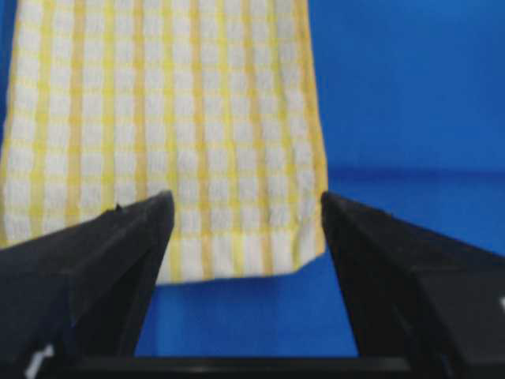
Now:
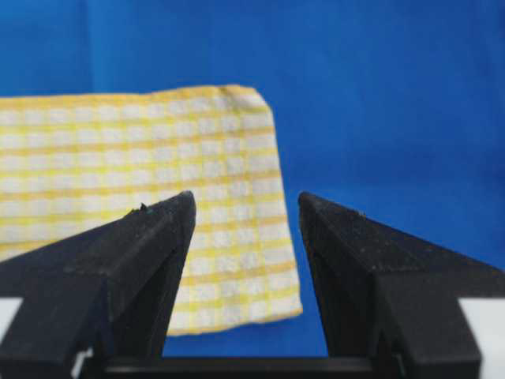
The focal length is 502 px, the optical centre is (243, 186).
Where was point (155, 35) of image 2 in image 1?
out of view
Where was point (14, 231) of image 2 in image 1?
out of view
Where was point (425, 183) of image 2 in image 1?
out of view
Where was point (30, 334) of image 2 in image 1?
on the gripper
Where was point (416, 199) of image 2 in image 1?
out of view
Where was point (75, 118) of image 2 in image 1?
out of view
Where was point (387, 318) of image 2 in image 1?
on the gripper
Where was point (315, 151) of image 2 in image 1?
out of view
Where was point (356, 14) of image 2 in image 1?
out of view
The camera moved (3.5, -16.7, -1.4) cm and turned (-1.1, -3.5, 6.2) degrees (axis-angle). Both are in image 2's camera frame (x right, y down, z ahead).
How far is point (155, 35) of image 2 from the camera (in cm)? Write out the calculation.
Same point in image 1: out of view, so can't triangulate
Depth by eye ≈ 30.0 cm
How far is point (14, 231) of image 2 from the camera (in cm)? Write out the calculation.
Same point in image 1: out of view, so can't triangulate
Depth by eye ≈ 26.6 cm
